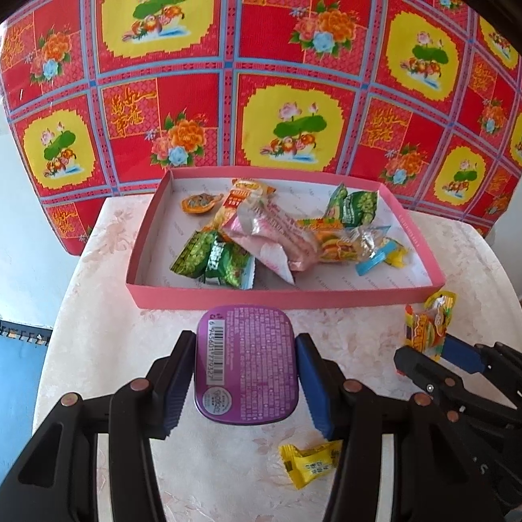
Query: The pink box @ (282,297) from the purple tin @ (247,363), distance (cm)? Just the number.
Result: 7.7
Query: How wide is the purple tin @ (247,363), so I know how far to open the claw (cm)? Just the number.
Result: 4.6
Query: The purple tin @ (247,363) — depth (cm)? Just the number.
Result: 10.4
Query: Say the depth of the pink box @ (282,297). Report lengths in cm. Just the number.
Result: 17.3
